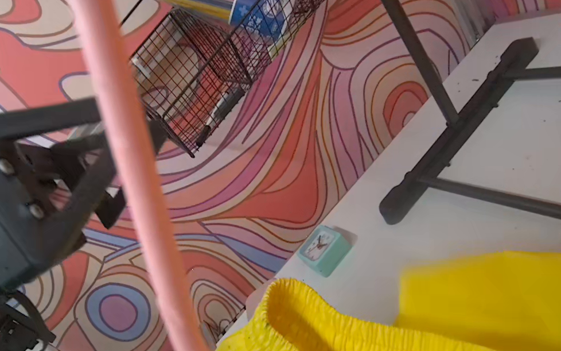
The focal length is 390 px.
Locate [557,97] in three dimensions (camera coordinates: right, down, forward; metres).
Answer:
(0.342, -0.084, 0.556)

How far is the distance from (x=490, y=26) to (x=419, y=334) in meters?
0.710

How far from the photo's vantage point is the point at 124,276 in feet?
2.035

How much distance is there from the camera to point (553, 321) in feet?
0.903

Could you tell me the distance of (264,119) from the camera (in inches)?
27.08

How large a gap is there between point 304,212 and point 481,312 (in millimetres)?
474

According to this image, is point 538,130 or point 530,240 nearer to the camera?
point 530,240

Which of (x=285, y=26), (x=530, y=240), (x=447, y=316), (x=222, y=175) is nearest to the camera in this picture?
(x=447, y=316)

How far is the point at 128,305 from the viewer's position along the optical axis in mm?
630

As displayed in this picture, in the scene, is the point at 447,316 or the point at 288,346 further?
the point at 447,316

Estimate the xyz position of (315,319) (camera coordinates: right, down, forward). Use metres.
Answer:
(0.024, 0.100, 0.279)

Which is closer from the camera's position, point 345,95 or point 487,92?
point 487,92

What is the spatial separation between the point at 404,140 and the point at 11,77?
0.610 meters

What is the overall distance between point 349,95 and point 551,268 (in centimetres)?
50.2

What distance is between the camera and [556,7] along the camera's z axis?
28.11 inches

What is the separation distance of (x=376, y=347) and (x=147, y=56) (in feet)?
1.569

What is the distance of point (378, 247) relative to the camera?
56.1 cm

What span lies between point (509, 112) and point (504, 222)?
182 mm

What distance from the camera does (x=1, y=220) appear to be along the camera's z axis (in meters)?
0.151

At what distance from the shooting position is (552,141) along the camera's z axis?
1.685 feet

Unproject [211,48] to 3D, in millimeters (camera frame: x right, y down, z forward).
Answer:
(-105, -168, 581)

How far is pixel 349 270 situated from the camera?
0.563 meters

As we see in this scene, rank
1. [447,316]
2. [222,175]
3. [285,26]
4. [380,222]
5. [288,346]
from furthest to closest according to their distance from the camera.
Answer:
[222,175]
[380,222]
[285,26]
[447,316]
[288,346]
